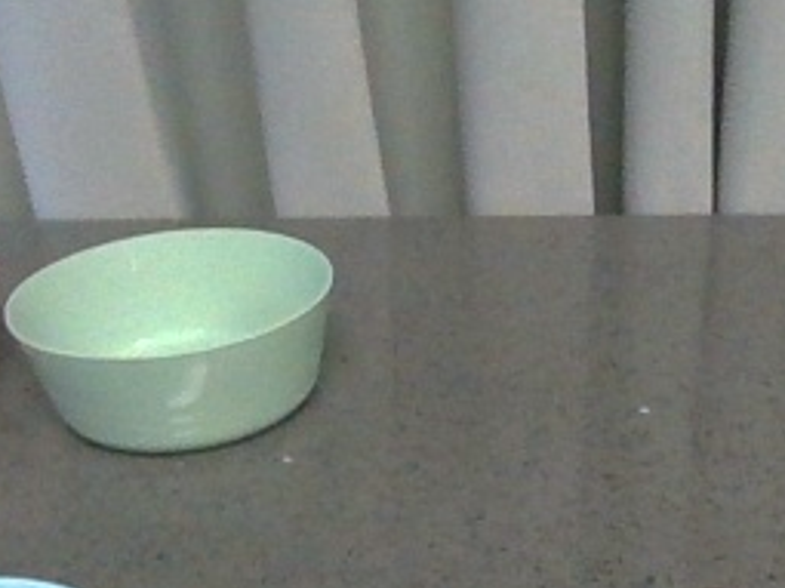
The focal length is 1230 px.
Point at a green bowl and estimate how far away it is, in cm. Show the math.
Location: (192, 364)
Opposite edges: (16, 340), (321, 340)
Size in pixels = 321 − 16 = 305 px
Physical size ≈ 11.0 cm
Distance = focal length × physical size ÷ size in pixels = 1230 × 11.0 ÷ 305 = 44.4 cm
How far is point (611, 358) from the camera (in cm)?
50.4
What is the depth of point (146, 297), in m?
0.505
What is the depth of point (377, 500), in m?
0.413
